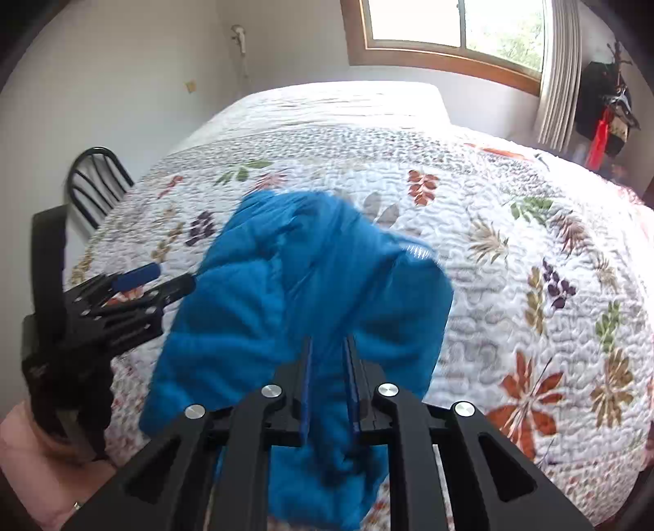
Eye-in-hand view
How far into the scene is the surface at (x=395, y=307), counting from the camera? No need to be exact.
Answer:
That's 0.15m.
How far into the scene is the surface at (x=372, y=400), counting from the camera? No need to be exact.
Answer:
That's 0.07m.
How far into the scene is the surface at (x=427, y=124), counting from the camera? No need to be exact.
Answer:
That's 0.53m.
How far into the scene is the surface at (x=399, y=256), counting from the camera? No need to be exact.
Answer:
That's 0.15m.
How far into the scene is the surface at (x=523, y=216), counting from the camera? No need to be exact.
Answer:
That's 0.34m.
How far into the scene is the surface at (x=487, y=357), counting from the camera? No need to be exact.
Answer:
That's 0.21m.
